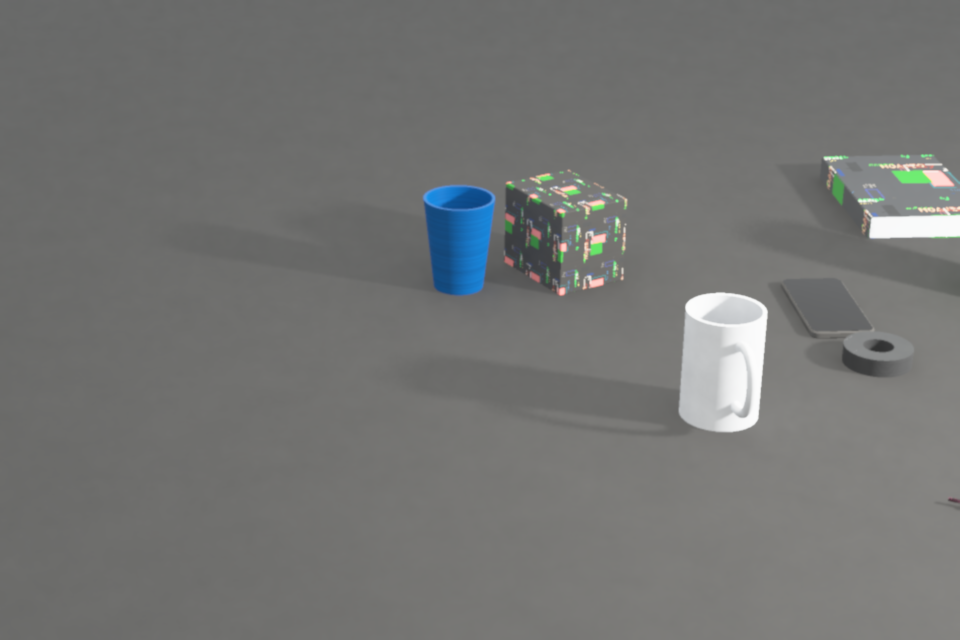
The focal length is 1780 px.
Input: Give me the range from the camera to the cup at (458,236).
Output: about 1.95 meters
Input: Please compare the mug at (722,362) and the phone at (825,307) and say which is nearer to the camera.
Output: the mug
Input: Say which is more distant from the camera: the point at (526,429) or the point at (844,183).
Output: the point at (844,183)
